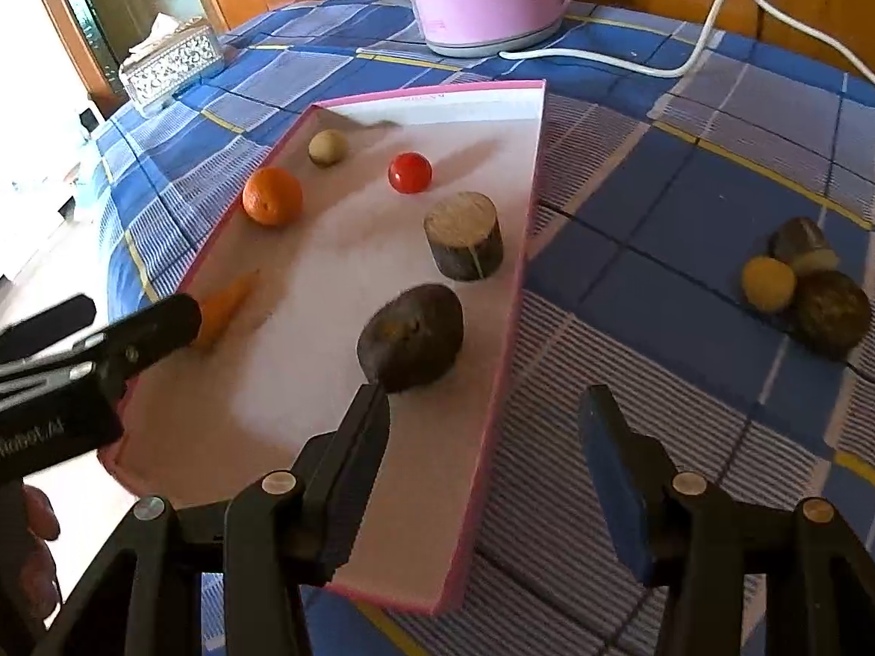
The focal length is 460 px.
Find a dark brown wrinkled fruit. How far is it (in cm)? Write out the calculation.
Position in the image: (408, 345)
Opposite edges: (364, 372), (461, 308)
Size in pixels = sqrt((461 - 364)^2 + (372 - 308)^2) = 116 px
Real size ≈ 4.6 cm
Distance from the camera = focal length * real size / size in pixels = 460 * 4.6 / 116 = 18.2 cm
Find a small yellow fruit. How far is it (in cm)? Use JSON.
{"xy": [768, 280], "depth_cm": 18.0}
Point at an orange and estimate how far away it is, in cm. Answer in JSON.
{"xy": [270, 197], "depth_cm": 25.4}
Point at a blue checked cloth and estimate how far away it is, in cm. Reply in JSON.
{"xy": [664, 183], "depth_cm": 25.2}
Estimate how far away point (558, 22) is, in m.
0.394
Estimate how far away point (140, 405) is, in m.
0.184
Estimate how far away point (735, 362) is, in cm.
17.8
